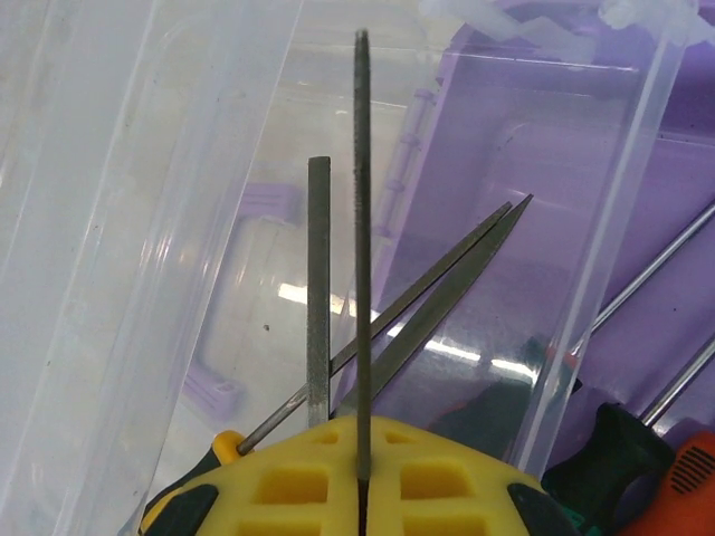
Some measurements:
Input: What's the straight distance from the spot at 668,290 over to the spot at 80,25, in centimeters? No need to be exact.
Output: 42 centimeters.
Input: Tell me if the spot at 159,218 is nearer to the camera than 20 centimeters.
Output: No.
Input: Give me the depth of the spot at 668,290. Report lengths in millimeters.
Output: 165 millimeters.
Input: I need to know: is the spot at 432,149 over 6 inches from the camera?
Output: Yes.
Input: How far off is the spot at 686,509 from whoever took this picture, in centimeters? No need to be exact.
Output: 14 centimeters.
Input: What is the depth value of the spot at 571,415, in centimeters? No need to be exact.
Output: 17 centimeters.
